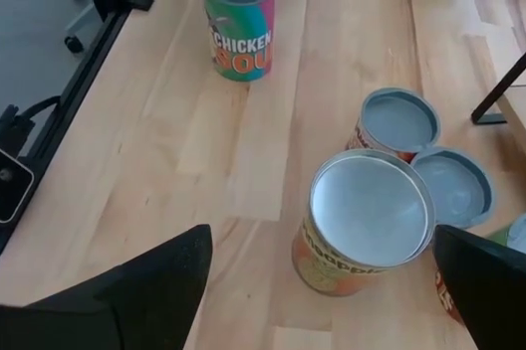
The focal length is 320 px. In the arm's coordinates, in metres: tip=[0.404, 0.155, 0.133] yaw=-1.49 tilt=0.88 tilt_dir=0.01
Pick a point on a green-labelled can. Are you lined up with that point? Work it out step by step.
Green-labelled can: pixel (240, 35)
Going straight down, the gripper lands at: (293, 305)
Error right in the image: about -0.054 m
Error up in the image: about 0.214 m
Image right, in the arm's axes = (cos(yaw), sin(yaw)) = (cos(-1.49), sin(-1.49)) = (0.081, -0.997)
Image up, in the arm's axes = (-sin(yaw), cos(yaw)) = (0.997, 0.081)
Move = error right * image right + error up * image up = -0.054 * (0.081, -0.997) + 0.214 * (0.997, 0.081) = (0.209, 0.071) m
New position = tip + move = (0.404, 0.155) + (0.209, 0.071) = (0.613, 0.226) m
Distance to move = sqrt(0.209^2 + 0.071^2) = 0.221 m
Lined up (within 0.02 m)? 0.221 >= 0.02, so no
